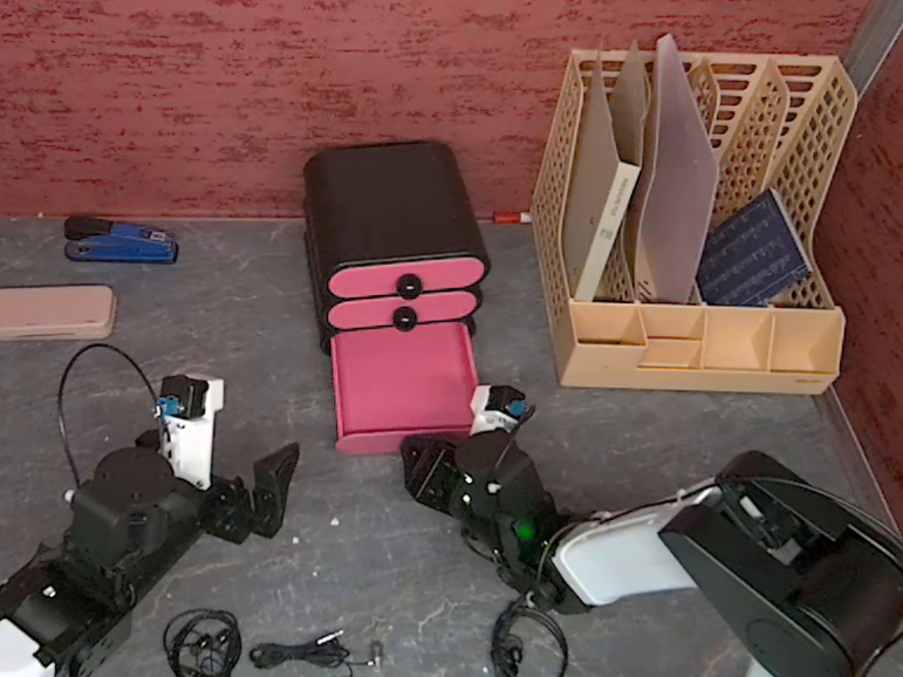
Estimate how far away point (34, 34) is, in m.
1.03
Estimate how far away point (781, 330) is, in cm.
102.1
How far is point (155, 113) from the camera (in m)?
1.12
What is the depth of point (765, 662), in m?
0.52
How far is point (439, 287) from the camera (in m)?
0.99
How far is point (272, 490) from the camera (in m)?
0.71
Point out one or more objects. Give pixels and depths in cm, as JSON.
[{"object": "translucent plastic folder", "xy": [677, 192], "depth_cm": 104.9}, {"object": "blue stapler", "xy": [98, 240], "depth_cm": 119.5}, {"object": "black drawer cabinet shell", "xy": [396, 200], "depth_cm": 104.8}, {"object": "pink pencil case", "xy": [7, 312], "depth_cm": 110.4}, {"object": "beige file organizer", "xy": [676, 198], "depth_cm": 104.0}, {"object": "dark blue notebook", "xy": [761, 257], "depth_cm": 103.1}]
